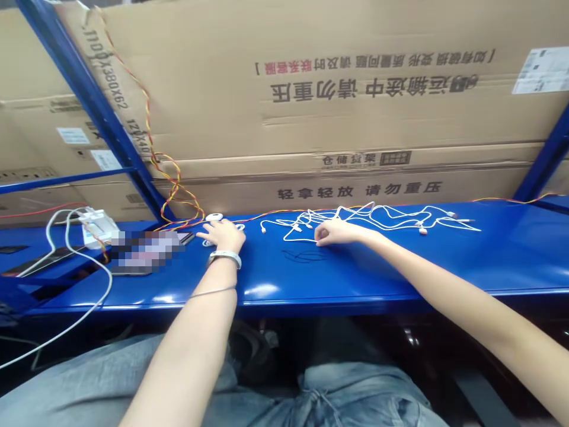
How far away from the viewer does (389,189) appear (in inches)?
21.35

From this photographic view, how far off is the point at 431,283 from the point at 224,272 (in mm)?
298

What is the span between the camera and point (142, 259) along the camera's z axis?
1.438 feet

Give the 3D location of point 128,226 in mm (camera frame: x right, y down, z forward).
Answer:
(-519, 57, 681)

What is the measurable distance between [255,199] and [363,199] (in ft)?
1.118

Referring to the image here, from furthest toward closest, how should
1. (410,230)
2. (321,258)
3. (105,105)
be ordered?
(105,105), (410,230), (321,258)

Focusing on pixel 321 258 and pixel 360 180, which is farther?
pixel 360 180

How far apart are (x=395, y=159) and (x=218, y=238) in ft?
1.679

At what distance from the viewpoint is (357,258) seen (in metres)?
0.342

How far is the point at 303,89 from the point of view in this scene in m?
0.406

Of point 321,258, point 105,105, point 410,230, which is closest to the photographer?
point 321,258

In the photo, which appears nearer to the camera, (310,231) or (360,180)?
(310,231)

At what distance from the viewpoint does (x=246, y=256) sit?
41.7 cm

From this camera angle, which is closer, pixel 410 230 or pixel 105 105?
pixel 410 230

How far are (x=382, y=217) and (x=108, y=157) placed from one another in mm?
807

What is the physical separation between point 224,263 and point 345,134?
46.3 cm

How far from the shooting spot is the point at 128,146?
1.776 feet

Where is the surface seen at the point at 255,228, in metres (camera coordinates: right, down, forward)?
(-0.078, 0.054, 0.524)

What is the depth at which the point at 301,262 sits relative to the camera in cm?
36.1

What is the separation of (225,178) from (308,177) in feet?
0.776

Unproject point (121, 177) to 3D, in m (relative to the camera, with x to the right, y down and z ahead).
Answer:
(-0.461, -0.138, 0.581)

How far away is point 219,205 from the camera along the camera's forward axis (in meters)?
0.646

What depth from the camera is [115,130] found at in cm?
51.4
